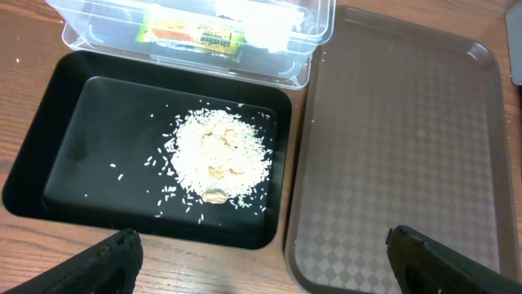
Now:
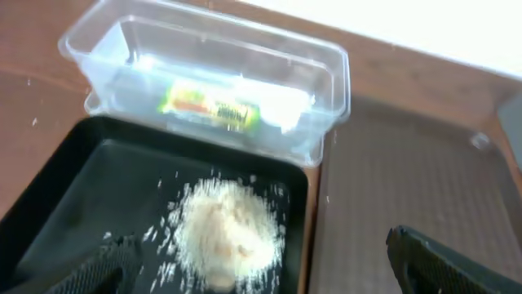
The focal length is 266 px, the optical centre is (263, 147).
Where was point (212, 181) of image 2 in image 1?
[201, 112]
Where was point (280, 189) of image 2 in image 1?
[267, 115]
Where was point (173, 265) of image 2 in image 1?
[173, 188]
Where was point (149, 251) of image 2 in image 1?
[151, 178]
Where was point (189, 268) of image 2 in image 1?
[187, 190]
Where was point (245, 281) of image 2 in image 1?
[237, 198]
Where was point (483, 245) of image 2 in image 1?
[456, 157]
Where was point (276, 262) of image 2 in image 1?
[264, 181]
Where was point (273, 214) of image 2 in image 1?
[261, 139]
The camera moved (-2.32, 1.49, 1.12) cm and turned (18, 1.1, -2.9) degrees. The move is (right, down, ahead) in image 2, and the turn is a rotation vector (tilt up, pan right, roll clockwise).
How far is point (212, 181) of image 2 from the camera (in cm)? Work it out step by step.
Same point in image 1: (201, 112)
Lens distortion: small
With the camera's turn undone = (201, 112) rotated by (-18, -1.1, 2.9) degrees = (195, 193)
Shift in x = 195 - 212 = -17 px
Pixels from centre = 195 - 263 = -68 px
Depth = (focal length * move right - pixels from centre * move ahead) / shift = (266 * (-2.32) - (-68) * 1.12) / (-17) = (-617.12 - (-76.16)) / (-17) = -540.96 / (-17) = 31.8 cm
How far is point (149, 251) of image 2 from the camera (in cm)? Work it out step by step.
Same point in image 1: (151, 178)
Lens distortion: small
With the camera's turn undone = (151, 178) rotated by (-18, -1.1, 2.9) degrees = (131, 263)
Shift in x = 131 - 149 = -18 px
Pixels from centre = 131 - 263 = -132 px
Depth = (focal length * move right - pixels from centre * move ahead) / shift = (266 * (-2.32) - (-132) * 1.12) / (-18) = (-617.12 - (-147.84)) / (-18) = -469.28 / (-18) = 26.1 cm
